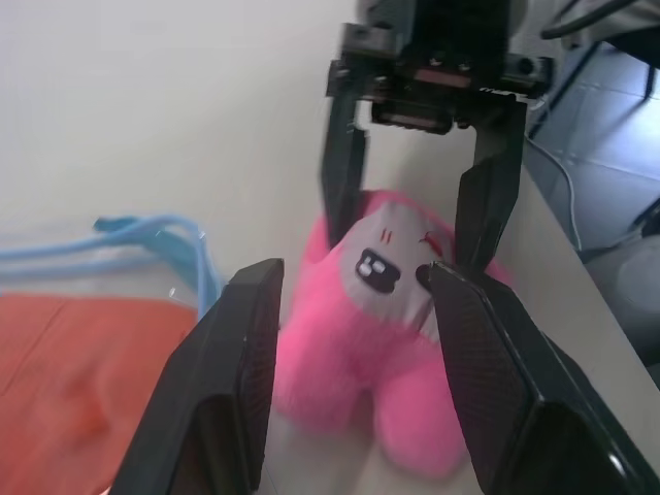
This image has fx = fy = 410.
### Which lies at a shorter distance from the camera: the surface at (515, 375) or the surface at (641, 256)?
The surface at (515, 375).

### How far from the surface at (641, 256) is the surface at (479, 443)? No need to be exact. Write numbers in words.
Fourteen inches.

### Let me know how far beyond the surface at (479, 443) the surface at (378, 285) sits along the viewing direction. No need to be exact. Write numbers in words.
Three inches.

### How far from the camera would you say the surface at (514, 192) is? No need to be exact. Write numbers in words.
Six inches.

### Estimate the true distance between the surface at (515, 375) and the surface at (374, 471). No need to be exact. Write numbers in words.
Four inches.

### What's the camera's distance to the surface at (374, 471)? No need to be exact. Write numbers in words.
Six inches.

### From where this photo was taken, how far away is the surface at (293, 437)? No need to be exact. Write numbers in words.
Six inches.

